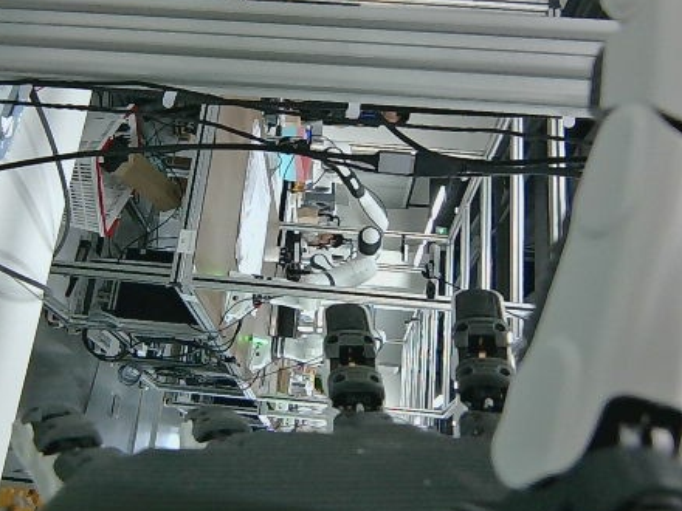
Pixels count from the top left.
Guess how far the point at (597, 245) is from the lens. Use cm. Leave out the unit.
8.5

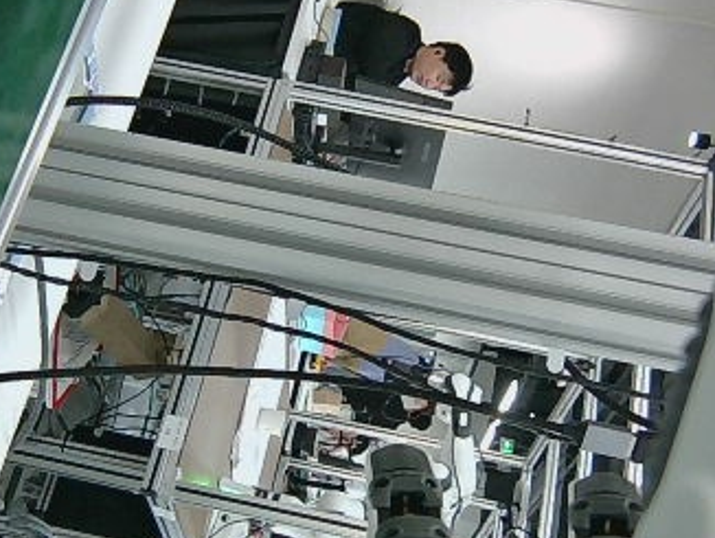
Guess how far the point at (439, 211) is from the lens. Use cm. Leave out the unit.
49.7

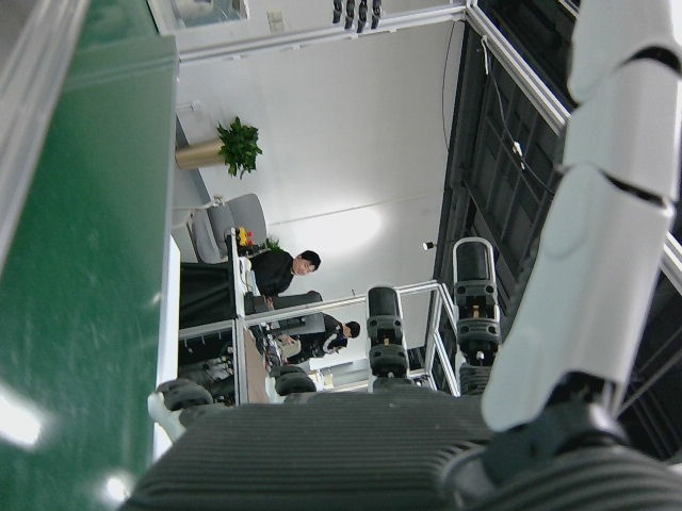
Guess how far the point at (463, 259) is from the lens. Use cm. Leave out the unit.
24.6

